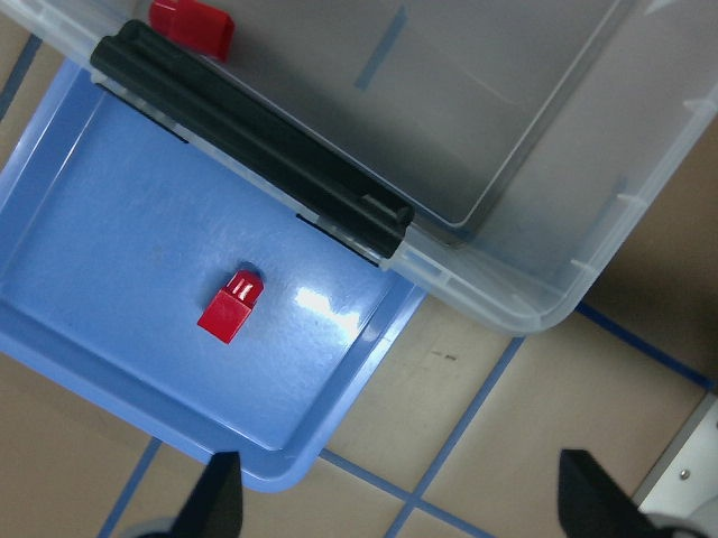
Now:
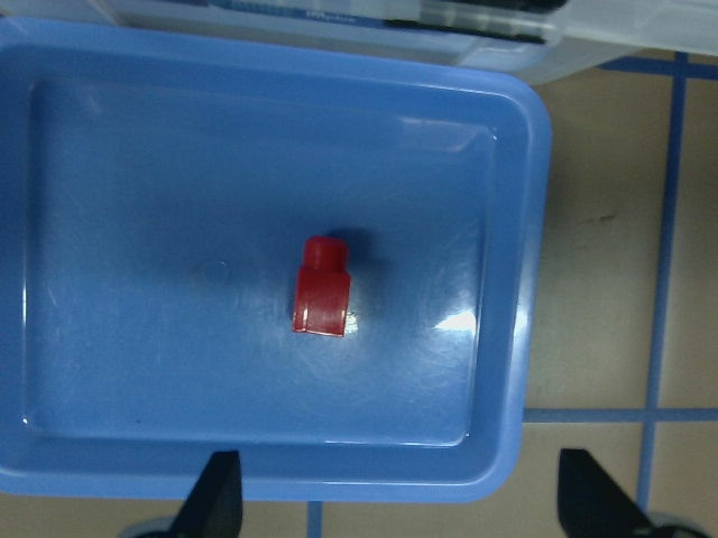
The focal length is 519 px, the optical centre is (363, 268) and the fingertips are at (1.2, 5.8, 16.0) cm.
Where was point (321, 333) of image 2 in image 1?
[214, 335]
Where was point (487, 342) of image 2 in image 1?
[326, 395]
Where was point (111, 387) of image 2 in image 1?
[63, 293]
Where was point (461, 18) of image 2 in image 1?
[337, 234]
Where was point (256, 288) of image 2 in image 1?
[192, 282]
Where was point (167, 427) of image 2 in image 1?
[87, 338]
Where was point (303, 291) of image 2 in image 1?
[216, 303]
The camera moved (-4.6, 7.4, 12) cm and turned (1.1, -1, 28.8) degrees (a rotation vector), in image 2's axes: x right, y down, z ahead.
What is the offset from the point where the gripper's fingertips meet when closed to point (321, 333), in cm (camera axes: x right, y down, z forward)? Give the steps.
Match in image 1: (214, 335)
Lens distortion: small
Corrected for the turn = (214, 335) rotated by (-1.1, 1, -28.8) degrees = (276, 406)
Shift in y = 406 − 333 = 73 px
Pixels from centre = 406 − 268 = 138 px
Depth = (focal length × move down − pixels from centre × move ahead) ÷ shift = (519 × 7.4 − 138 × 12) ÷ 73 = (3840.6 − 1656) ÷ 73 = 2184.6 ÷ 73 = 29.9 cm
Right of the camera = (x − centre x) × depth ÷ focal length = (321 − 363) × 29.9 ÷ 519 = -2.4 cm
Down from the camera = (y − centre y) × depth ÷ focal length = (333 − 268) × 29.9 ÷ 519 = 3.7 cm
From the fingertips = (right, down, depth) − fingertips = (-2.4, 3.7, 29.9) − (1.2, 5.8, 16.0) = (-3.6, -2.1, 13.9) cm
Between the fingers? no
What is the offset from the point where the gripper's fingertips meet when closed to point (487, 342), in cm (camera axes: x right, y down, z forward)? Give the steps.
Match in image 1: (326, 395)
Lens distortion: small
Corrected for the turn = (326, 395) rotated by (-1.1, 1, -28.8) degrees = (403, 405)
Shift in x = 403 − 487 = -84 px
Pixels from centre = 403 − 363 = 40 px
Depth = (focal length × move right − pixels from centre × move ahead) ÷ shift = (519 × (-4.6) − 40 × 12) ÷ (-84) = (-2387.4 − 480) ÷ (-84) = -2867.4 ÷ (-84) = 34.1 cm
Right of the camera = (x − centre x) × depth ÷ focal length = (487 − 363) × 34.1 ÷ 519 = 8.1 cm
Down from the camera = (y − centre y) × depth ÷ focal length = (342 − 268) × 34.1 ÷ 519 = 4.9 cm
From the fingertips = (right, down, depth) − fingertips = (8.1, 4.9, 34.1) − (1.2, 5.8, 16.0) = (6.9, -0.9, 18.1) cm
Between the fingers? no
